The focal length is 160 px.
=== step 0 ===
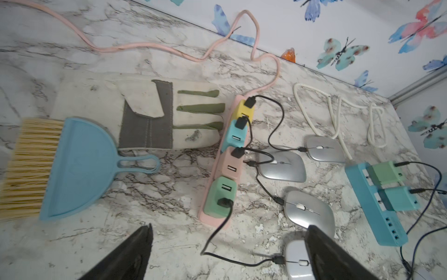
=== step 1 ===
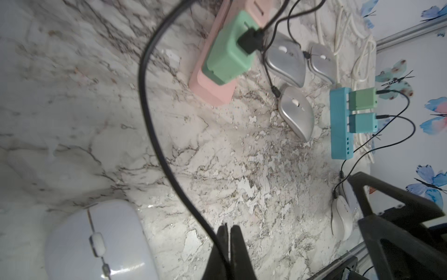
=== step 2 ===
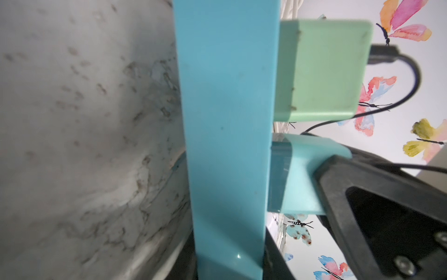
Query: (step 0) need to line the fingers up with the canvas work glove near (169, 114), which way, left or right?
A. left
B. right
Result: A. left
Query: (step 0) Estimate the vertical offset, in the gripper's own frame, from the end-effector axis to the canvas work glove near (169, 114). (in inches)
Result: 0.2 inches up
